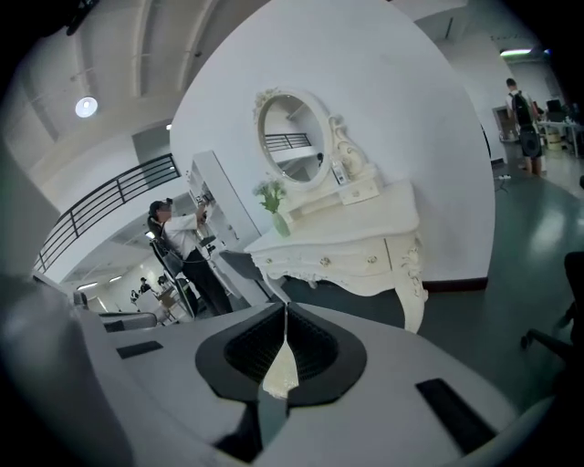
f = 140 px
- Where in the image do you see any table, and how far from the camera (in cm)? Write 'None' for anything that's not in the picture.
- (x=355, y=245), 36 centimetres
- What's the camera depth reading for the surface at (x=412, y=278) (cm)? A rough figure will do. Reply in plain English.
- Roughly 30 centimetres from the viewpoint.
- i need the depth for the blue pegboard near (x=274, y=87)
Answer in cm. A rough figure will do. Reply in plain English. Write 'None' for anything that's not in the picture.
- None
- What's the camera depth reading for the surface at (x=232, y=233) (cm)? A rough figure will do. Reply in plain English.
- Estimated at 212 centimetres.
